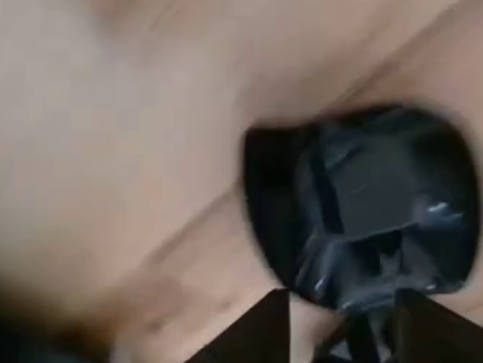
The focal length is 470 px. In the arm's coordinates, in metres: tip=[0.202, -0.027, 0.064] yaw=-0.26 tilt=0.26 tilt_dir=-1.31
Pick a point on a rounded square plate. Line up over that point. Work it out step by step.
Rounded square plate: at (364, 198)
Where the gripper would land: (310, 195)
Error right in the picture ≈ 0.019 m
Error up in the picture ≈ -0.002 m
Picture right, in the arm's axes = (cos(yaw), sin(yaw)) = (cos(-0.26), sin(-0.26)) = (0.966, -0.257)
Picture up, in the arm's axes = (-sin(yaw), cos(yaw)) = (0.257, 0.966)
Move = error right * picture right + error up * picture up = 0.019 * (0.966, -0.257) + (-0.002) * (0.257, 0.966) = (0.018, -0.007) m
Goal = tip + move = (0.202, -0.027) + (0.018, -0.007) = (0.220, -0.034) m
Distance to move = sqrt(0.018^2 + (-0.007)^2) = 0.019 m
Lined up before the move (within 0.02 m)? 0.019 < 0.02, so yes
